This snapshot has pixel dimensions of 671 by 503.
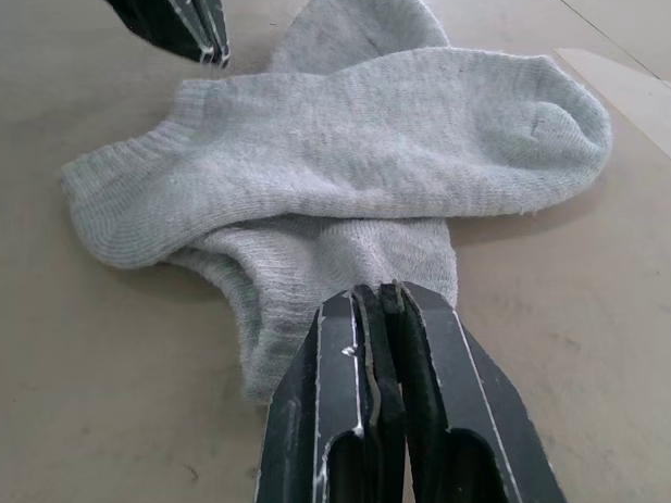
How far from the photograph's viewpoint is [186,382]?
0.10 metres

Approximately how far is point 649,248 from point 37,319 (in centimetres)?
17.2

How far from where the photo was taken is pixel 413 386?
66 mm

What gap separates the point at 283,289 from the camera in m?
0.10

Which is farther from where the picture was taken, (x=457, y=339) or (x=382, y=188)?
(x=382, y=188)

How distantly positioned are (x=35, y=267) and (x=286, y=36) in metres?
0.13

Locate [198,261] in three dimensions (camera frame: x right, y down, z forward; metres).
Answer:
(-0.035, 0.002, 0.109)

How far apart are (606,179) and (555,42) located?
102mm

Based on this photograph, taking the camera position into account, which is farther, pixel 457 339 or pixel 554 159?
pixel 554 159

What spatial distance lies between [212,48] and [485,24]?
6.18 inches

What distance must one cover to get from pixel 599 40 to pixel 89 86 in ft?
0.79

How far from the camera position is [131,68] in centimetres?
17.7

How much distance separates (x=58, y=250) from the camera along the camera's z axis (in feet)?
0.39

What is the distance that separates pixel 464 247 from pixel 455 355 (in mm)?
63

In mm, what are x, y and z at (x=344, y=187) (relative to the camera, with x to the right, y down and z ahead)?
(2, -18, 120)

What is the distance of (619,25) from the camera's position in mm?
228

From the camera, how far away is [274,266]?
106 millimetres

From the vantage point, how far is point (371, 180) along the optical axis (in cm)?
12.1

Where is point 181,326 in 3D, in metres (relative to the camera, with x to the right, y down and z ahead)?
(-0.038, 0.018, 0.105)

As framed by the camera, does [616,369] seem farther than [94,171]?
No

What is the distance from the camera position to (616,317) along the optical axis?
0.11 metres

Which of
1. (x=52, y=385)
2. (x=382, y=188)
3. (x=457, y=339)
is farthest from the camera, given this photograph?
(x=382, y=188)

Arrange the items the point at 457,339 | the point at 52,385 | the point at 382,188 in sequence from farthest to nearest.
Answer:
the point at 382,188 → the point at 52,385 → the point at 457,339
